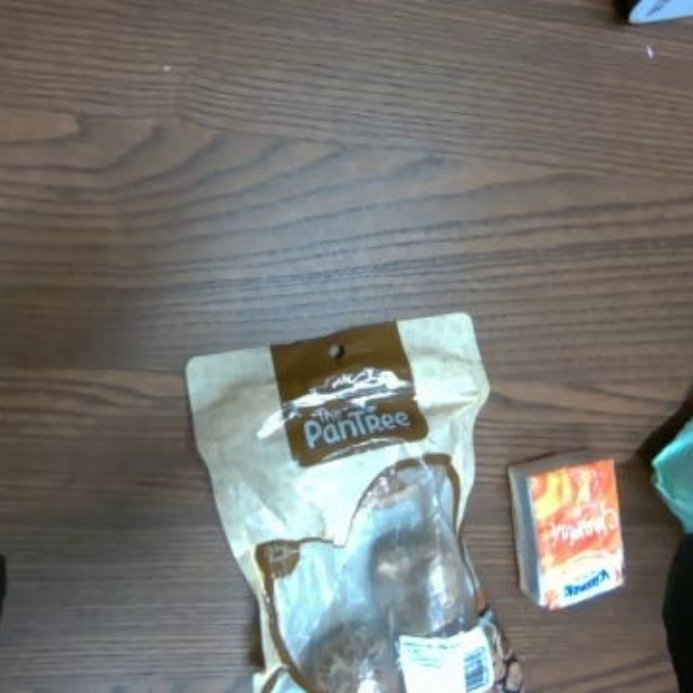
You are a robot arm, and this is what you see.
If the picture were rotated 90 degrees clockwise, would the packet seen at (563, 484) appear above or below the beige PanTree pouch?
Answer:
below
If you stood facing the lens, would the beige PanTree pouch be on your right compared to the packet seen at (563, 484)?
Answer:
yes
